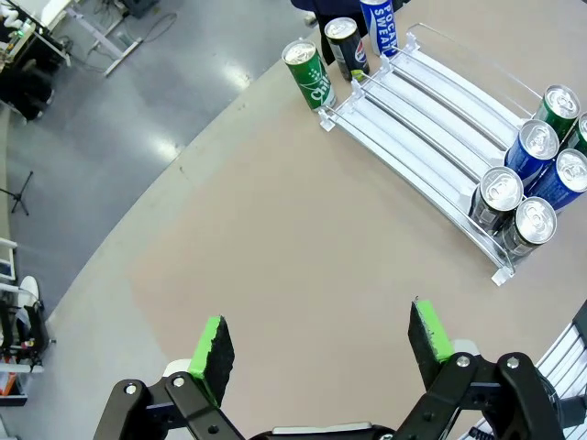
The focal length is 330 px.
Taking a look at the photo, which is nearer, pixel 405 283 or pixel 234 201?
pixel 405 283

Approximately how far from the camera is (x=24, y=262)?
2.28m

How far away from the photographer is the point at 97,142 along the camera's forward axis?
2.30 metres

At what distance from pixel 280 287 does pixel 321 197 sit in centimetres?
15.1

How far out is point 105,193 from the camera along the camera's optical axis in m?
2.06

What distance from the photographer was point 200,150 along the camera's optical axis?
1.82m

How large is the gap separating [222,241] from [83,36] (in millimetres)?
4667

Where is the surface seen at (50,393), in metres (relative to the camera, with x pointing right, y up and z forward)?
(-1.764, -1.243, 1.723)

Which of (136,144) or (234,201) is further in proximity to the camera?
(136,144)

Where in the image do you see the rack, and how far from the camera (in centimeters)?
(431, 128), 47.2 centimeters

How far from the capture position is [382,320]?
42.9 cm

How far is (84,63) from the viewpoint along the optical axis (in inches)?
116.56

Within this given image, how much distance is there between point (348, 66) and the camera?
19.73 inches

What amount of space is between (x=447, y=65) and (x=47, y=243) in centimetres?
286.7

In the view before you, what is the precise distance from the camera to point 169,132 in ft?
6.57

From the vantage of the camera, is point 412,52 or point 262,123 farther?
point 262,123

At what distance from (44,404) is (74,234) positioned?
1.38 meters

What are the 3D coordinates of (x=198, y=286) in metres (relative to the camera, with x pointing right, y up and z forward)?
(-0.159, -0.107, 0.542)
